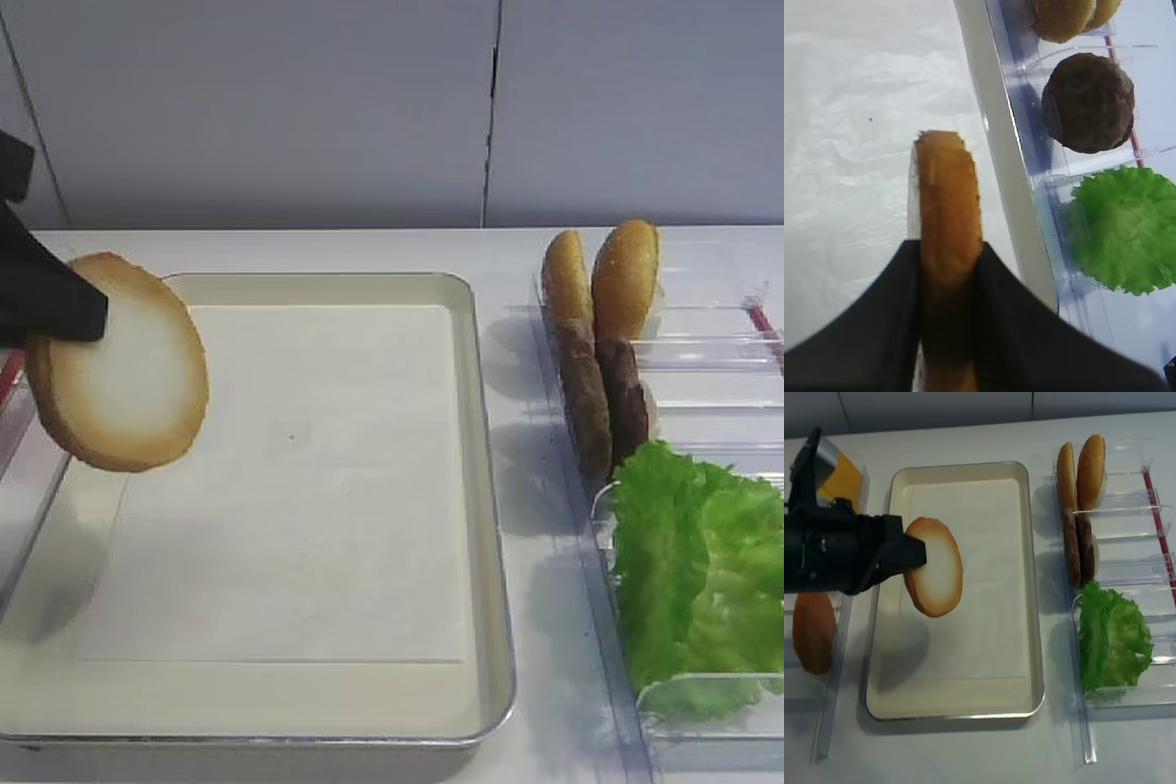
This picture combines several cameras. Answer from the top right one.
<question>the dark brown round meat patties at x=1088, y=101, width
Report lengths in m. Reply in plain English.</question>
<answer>For the dark brown round meat patties at x=1088, y=101, the width is 0.085 meters.</answer>
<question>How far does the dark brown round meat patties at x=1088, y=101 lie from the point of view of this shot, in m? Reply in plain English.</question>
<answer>The depth of the dark brown round meat patties at x=1088, y=101 is 0.340 meters.</answer>
